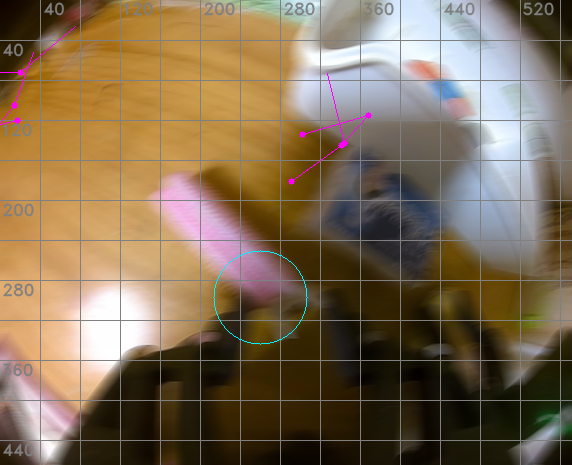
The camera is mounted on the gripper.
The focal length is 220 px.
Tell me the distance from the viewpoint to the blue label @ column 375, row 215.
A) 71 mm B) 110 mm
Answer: B
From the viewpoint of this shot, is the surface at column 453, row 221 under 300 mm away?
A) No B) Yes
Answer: B
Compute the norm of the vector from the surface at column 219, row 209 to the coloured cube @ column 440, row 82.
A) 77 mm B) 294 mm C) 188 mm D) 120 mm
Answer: C
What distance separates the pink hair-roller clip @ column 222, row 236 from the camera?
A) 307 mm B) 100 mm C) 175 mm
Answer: B
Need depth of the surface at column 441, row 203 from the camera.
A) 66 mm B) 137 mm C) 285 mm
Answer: B
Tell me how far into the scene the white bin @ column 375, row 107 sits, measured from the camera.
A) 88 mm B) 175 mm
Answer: A
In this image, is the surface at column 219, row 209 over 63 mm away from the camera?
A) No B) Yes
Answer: B
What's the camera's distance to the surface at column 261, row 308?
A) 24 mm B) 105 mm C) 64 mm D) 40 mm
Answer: B
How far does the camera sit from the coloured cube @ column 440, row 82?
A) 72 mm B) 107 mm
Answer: B
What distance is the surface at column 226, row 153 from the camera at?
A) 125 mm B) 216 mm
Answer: A
